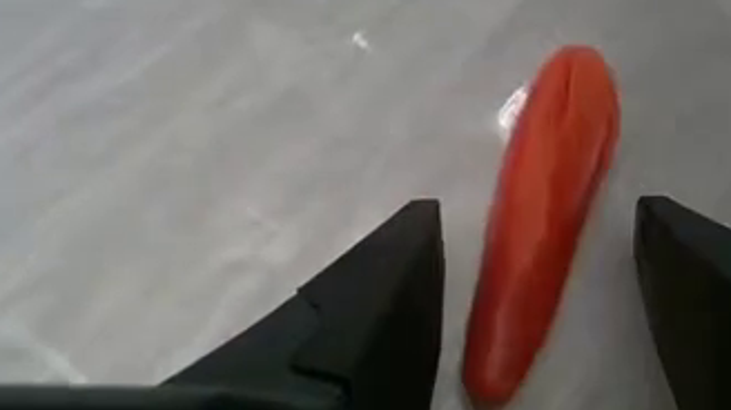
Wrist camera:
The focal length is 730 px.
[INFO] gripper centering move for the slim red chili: Right by 1 mm; up by 3 mm
